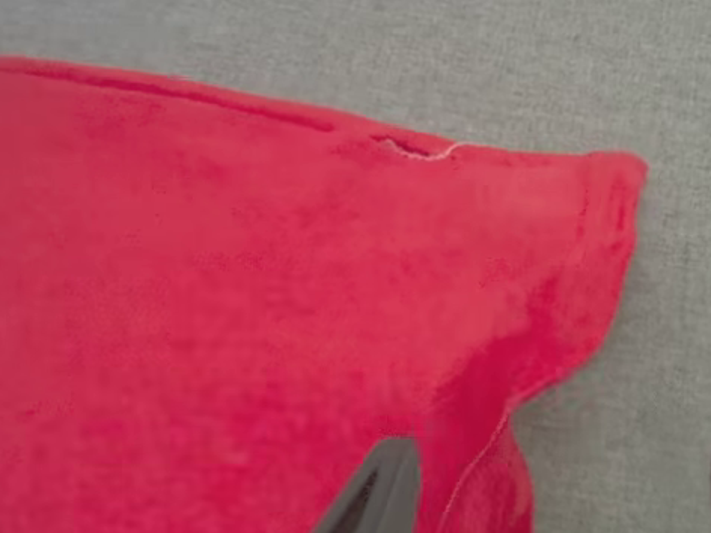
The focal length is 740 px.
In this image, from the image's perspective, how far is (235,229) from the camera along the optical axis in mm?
228

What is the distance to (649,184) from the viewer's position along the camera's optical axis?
0.707 feet

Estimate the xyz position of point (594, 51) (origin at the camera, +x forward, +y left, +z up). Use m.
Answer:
(0.244, -0.079, 0.073)

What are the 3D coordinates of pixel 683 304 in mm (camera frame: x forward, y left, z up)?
(195, -90, -10)

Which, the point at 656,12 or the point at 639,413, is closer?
the point at 639,413

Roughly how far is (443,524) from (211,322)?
0.085 meters

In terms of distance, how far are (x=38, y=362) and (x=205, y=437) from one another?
52 millimetres

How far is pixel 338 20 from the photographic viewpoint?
0.872ft

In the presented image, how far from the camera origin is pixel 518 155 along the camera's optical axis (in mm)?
221

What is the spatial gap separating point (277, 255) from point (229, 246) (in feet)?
0.047

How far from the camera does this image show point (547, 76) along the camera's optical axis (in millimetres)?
242

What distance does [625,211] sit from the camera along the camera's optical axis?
0.205 m

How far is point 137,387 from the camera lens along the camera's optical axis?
0.212 metres

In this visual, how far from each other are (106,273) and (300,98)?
7.8cm

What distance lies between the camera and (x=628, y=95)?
0.767 ft

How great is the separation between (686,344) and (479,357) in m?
0.057

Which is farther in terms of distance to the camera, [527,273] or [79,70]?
[79,70]

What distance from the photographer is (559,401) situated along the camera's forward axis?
190 mm

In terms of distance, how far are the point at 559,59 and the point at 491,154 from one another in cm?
4.9

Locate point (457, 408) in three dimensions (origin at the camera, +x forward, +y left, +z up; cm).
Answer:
(18.9, -2.5, -3.6)

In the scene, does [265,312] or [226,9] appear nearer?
[265,312]
